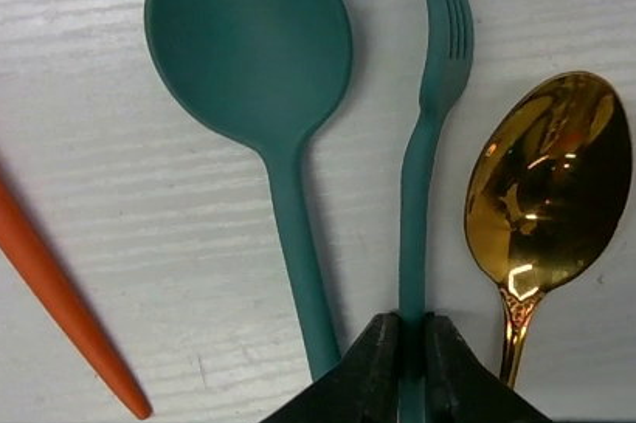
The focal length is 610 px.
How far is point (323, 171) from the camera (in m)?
0.141
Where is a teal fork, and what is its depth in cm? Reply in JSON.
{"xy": [439, 14], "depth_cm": 12.7}
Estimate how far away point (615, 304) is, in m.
0.147
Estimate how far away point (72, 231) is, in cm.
14.5
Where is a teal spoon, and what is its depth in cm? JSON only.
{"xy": [248, 30], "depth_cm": 12.1}
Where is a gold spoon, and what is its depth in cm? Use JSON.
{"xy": [548, 185], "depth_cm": 12.5}
